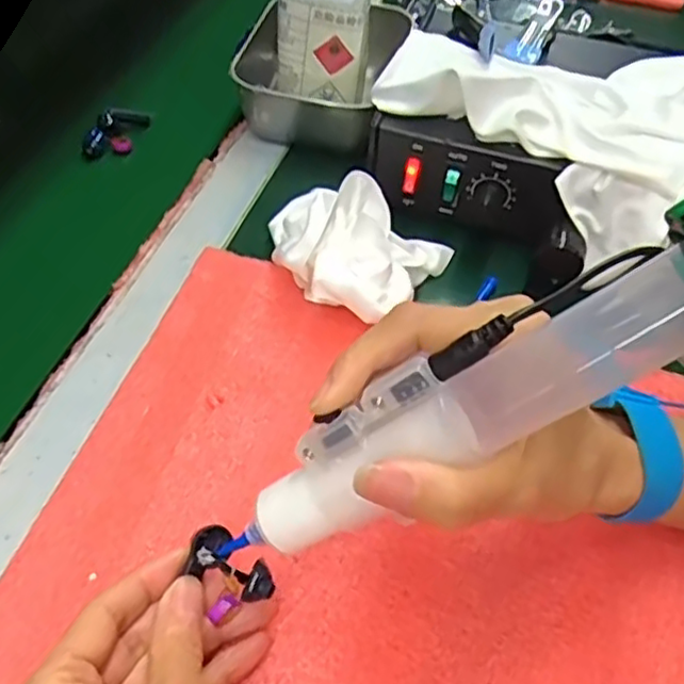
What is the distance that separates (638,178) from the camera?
35.9 cm

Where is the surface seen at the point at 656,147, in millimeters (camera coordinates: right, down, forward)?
(166, -103, 371)

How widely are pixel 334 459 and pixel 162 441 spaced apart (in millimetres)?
120

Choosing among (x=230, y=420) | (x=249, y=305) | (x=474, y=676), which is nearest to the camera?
(x=474, y=676)

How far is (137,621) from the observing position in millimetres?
246

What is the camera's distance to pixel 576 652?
26.5cm

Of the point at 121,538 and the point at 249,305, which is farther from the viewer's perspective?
the point at 249,305

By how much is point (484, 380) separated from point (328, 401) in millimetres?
47

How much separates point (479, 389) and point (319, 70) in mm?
279

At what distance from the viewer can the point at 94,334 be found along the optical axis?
36.0cm

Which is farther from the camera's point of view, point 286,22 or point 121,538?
point 286,22

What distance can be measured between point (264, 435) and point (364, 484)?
4.93 inches

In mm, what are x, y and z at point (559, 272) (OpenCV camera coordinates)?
(116, -37, 375)

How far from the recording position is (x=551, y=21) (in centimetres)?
43.4

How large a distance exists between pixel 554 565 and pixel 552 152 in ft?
0.69

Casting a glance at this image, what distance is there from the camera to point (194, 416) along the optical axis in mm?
321

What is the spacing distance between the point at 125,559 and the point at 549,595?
16.8cm

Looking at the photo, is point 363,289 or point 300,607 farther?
point 363,289

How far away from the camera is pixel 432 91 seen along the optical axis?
0.37m

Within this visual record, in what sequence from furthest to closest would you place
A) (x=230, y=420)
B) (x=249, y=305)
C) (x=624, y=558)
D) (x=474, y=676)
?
(x=249, y=305) → (x=230, y=420) → (x=624, y=558) → (x=474, y=676)

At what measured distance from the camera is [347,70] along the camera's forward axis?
41.6 cm

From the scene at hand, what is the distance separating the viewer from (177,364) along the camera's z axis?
0.34 m

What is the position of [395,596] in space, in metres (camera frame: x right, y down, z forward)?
(0.021, 0.100, 0.276)
